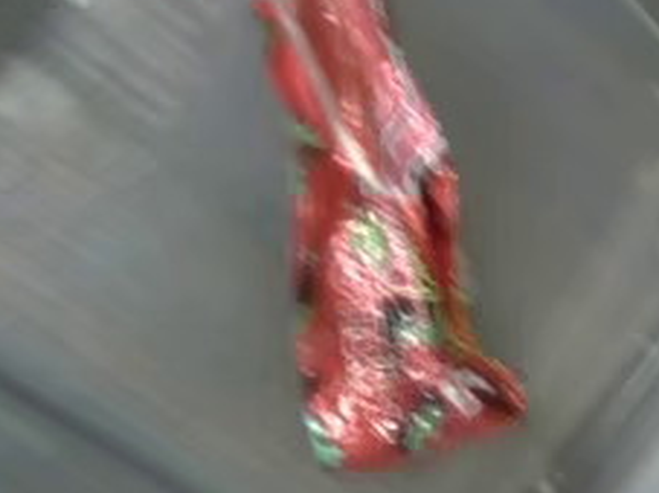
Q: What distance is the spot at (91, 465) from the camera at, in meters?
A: Approx. 0.220 m.
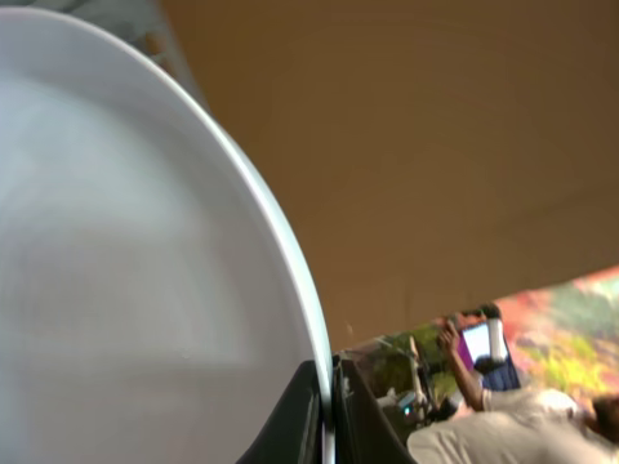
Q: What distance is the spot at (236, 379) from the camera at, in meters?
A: Approx. 0.101 m.
